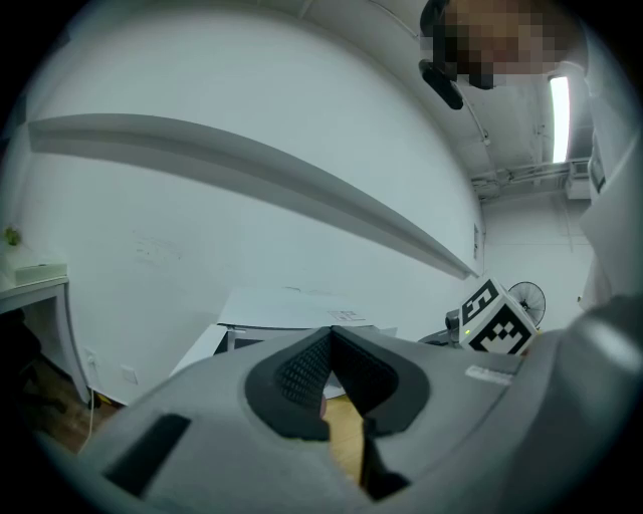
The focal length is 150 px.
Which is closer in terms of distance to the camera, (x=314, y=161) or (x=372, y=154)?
(x=314, y=161)

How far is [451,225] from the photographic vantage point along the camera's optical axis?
3.888 feet

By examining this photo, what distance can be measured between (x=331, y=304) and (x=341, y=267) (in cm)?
29.6

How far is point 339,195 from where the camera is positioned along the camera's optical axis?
731 mm

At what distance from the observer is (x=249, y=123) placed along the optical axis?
412 millimetres

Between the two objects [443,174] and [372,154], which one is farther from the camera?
[443,174]

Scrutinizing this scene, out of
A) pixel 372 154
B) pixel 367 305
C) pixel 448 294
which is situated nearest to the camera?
pixel 372 154

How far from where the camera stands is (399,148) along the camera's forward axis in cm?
78.8

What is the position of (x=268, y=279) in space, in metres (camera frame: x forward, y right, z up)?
(0.624, -0.235, -0.103)

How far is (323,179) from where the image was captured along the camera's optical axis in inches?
24.43

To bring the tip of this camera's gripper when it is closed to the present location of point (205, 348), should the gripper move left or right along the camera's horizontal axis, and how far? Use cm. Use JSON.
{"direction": "left", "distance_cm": 15.6}

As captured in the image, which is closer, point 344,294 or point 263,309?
point 263,309

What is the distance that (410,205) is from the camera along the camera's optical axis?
2.724 ft

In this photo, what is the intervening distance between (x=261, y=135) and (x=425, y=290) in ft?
5.264

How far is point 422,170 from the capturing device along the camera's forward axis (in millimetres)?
917

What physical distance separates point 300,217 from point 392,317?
94.5cm

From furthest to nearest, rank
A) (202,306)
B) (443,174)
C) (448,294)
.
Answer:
(448,294)
(443,174)
(202,306)

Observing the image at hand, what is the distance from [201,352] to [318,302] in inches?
16.14

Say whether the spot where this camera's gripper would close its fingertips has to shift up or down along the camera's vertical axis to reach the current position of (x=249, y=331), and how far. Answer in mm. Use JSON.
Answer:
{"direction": "down", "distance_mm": 82}

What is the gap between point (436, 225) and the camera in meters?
1.012

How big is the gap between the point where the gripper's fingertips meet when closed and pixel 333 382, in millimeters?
401

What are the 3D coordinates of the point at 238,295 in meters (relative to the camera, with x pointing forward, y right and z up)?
(0.391, -0.242, -0.114)

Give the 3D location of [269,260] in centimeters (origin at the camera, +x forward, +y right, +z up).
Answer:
(62.3, -22.9, -2.1)

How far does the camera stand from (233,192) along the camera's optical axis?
542mm

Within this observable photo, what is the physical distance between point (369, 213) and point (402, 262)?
1.521 feet

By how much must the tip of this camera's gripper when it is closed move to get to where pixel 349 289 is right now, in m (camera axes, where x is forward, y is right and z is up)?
(0.710, 0.133, -0.135)

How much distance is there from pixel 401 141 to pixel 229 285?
1.289m
